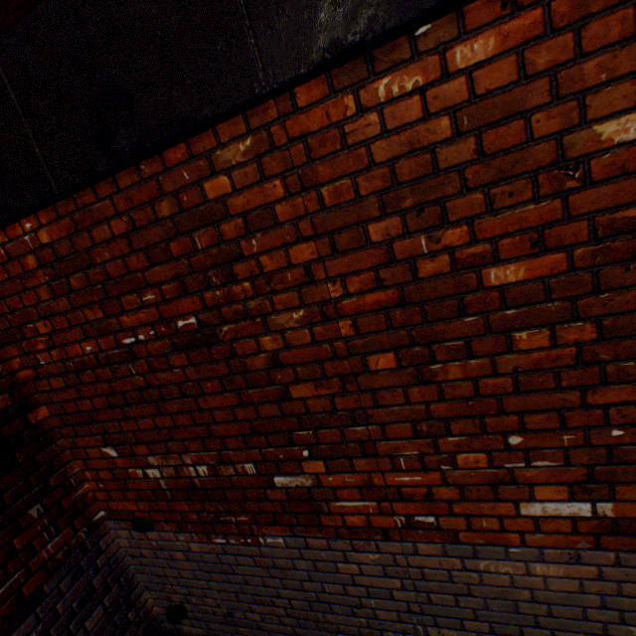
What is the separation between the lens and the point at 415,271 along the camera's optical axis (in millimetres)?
1360

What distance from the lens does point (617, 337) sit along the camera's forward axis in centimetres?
123

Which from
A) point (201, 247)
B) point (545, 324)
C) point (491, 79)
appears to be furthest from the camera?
point (201, 247)

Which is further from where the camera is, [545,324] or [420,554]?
[420,554]

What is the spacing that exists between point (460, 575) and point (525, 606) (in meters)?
0.36

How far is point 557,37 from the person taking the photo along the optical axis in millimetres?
1020

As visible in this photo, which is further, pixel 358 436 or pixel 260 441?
pixel 260 441

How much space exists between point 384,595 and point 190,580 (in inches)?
62.8

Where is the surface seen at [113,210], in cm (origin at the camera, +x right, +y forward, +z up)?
(-107, 167, 57)

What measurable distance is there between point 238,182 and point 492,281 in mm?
1177

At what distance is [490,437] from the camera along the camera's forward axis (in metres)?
1.50

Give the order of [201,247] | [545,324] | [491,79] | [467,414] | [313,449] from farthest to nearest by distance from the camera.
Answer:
[313,449] → [201,247] → [467,414] → [545,324] → [491,79]

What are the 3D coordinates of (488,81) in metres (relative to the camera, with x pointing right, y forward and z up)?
(0.59, 1.10, 0.82)

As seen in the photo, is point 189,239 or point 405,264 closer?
point 405,264

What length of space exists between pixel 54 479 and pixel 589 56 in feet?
12.2

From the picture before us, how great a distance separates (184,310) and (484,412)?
161 cm

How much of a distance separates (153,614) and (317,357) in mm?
3100

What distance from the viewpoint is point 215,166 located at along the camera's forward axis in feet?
4.77

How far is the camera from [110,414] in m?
2.20

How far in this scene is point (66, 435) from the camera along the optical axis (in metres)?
2.41

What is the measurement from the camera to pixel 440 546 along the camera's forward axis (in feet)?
5.85

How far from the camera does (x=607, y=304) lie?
121 cm

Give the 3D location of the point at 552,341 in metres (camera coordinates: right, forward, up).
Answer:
(0.96, 1.30, -0.10)
